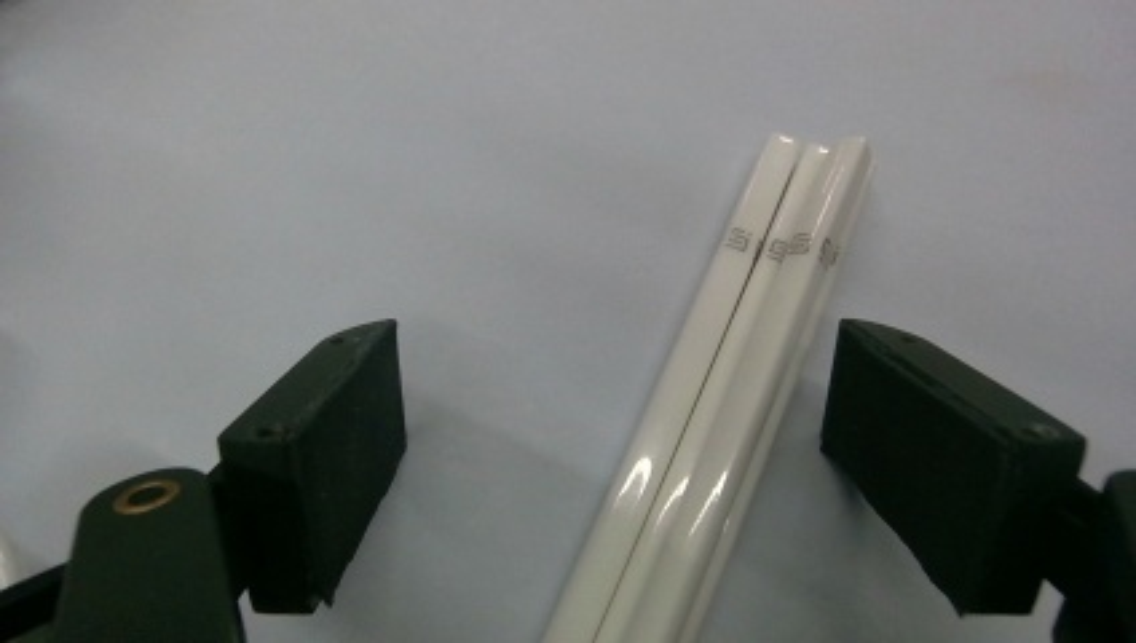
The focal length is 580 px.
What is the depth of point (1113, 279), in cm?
12.0
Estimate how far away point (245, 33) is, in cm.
15.7
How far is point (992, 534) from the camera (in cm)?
6.1
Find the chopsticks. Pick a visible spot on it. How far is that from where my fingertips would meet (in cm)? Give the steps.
Where the fingertips would meet: pixel (612, 355), depth ~ 11.2 cm
Chopsticks: pixel (724, 403), depth ~ 9.8 cm
Forward = object depth - fingertip depth = 9.8 - 11.2 = -1.4 cm
Right of the fingertips ~ 1.8 cm
Down from the fingertips ~ 0.7 cm
Total distance = sqrt(forward**2 + right**2 + down**2) = sqrt((-1.4)**2 + 1.8**2 + 0.7**2) = 2.4 cm
